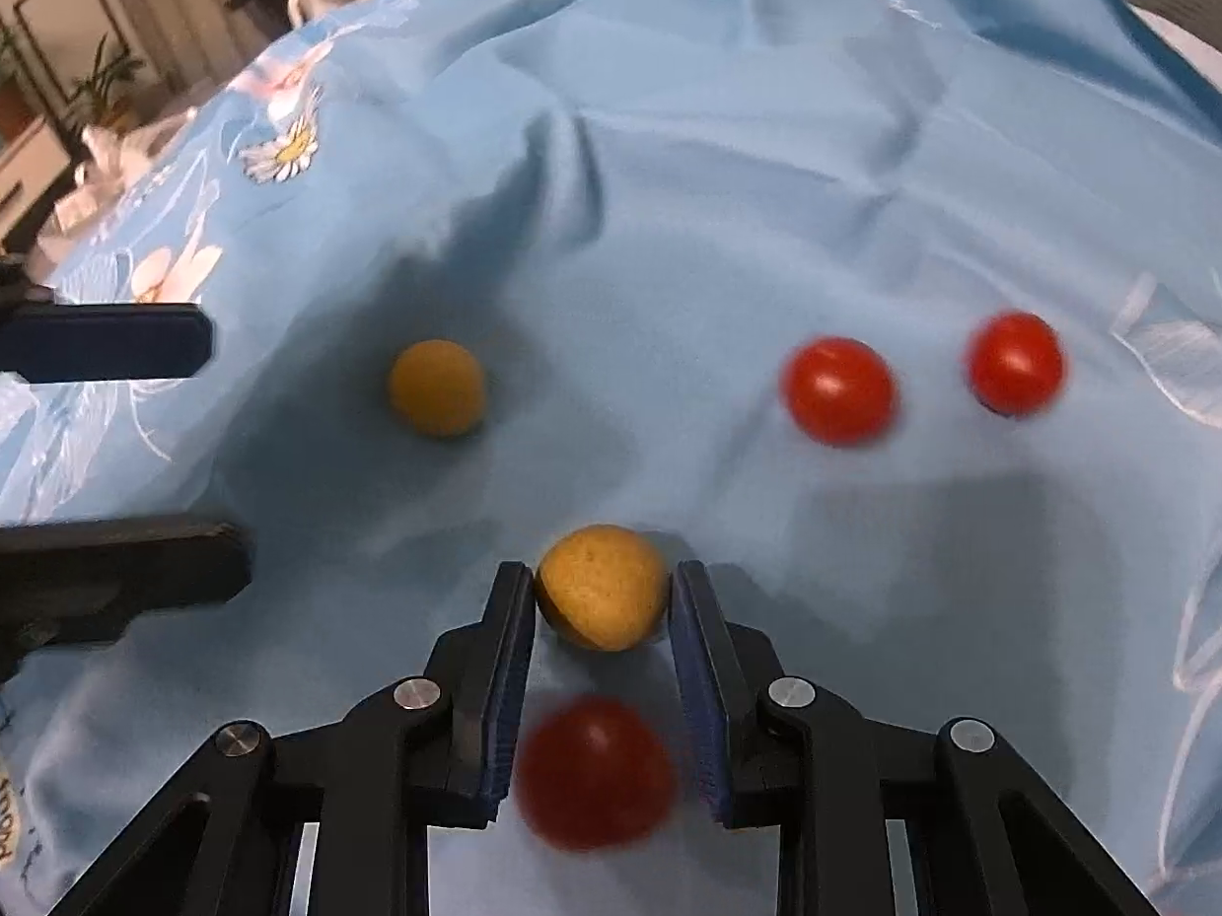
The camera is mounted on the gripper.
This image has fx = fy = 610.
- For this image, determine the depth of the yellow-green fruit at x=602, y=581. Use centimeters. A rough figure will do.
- 11 cm
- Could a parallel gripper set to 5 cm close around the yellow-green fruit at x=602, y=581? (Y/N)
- Y
